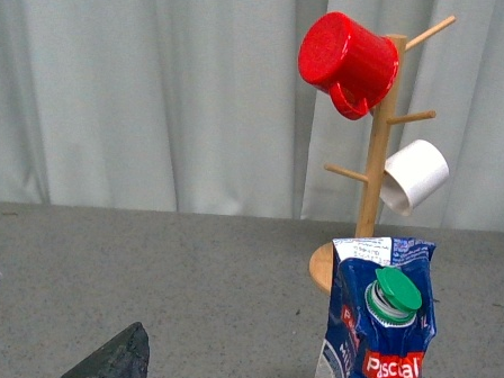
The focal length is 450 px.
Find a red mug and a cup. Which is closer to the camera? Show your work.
Red mug: at (350, 62), depth ≈ 39.4 cm
Cup: at (417, 169), depth ≈ 51.3 cm
Depths: 39.4 < 51.3
Closer to the camera: red mug
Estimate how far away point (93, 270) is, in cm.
57.8
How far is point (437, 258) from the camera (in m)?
0.65
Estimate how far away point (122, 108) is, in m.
0.63
